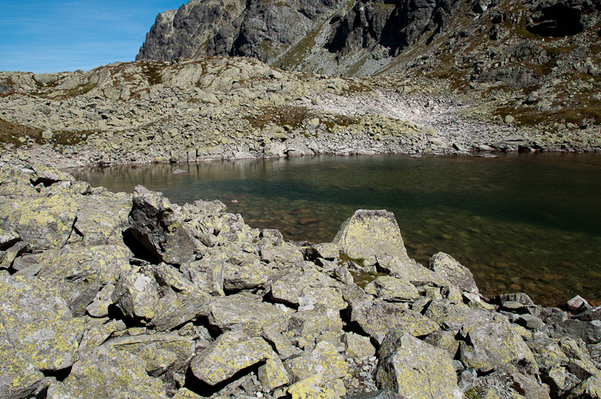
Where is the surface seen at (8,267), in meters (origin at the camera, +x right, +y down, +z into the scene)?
(-6.74, 1.58, 7.53)

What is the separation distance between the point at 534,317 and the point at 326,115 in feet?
226

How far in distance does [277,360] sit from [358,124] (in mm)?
69697

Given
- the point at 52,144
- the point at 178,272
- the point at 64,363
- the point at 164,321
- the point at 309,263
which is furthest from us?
the point at 52,144

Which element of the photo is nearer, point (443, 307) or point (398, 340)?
point (398, 340)

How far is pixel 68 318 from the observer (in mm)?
6167

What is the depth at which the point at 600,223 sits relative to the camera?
21.0 metres

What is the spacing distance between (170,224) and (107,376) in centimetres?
488

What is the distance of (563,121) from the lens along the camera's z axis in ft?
225

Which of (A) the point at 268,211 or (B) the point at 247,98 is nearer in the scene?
(A) the point at 268,211

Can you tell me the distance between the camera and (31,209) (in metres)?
9.23

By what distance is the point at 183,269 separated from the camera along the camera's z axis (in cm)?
904

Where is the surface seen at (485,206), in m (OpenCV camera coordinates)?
(15.06, 0.57, 25.44)

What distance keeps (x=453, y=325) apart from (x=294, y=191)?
2646cm

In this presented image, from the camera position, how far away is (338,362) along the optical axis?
6163mm

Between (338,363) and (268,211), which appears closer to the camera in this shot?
(338,363)

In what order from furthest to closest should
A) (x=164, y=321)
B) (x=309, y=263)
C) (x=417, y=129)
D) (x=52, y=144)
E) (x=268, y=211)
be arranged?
(x=417, y=129), (x=52, y=144), (x=268, y=211), (x=309, y=263), (x=164, y=321)

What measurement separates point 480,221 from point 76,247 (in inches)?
904

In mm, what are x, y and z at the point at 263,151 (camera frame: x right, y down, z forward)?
(-7210, -9414, 62261)

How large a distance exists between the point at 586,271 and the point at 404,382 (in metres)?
15.0

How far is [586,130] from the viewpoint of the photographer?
63302 mm

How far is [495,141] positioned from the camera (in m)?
64.0

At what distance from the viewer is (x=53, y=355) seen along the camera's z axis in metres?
5.50
